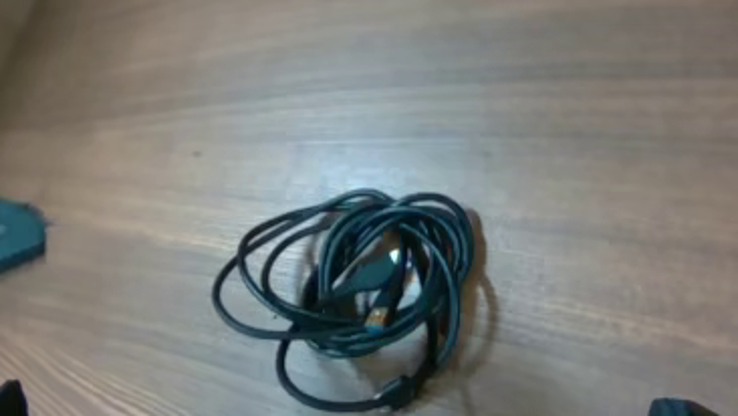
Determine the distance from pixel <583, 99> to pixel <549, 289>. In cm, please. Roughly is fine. 12 cm
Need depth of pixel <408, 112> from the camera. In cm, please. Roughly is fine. 47 cm
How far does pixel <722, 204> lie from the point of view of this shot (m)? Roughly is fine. 0.34 m
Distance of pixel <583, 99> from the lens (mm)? 403 mm
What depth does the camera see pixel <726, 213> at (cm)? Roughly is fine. 34 cm
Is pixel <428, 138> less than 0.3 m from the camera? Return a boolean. false
